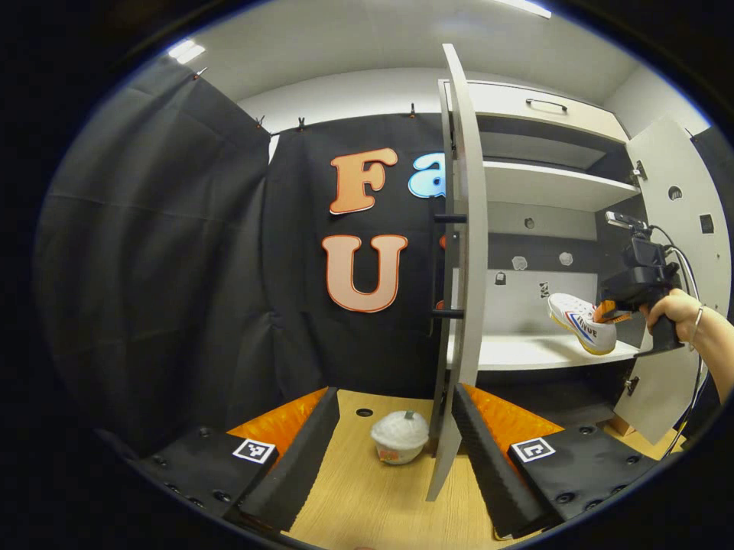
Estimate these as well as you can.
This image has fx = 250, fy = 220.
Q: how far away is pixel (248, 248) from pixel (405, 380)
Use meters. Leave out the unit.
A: 0.814
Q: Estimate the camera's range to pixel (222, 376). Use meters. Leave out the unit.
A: 0.670
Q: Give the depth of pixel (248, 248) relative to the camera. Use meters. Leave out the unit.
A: 0.833
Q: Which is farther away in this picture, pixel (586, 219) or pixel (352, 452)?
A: pixel (586, 219)
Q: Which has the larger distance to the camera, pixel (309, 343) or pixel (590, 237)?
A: pixel (309, 343)
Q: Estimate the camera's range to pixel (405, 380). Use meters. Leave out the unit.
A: 0.845
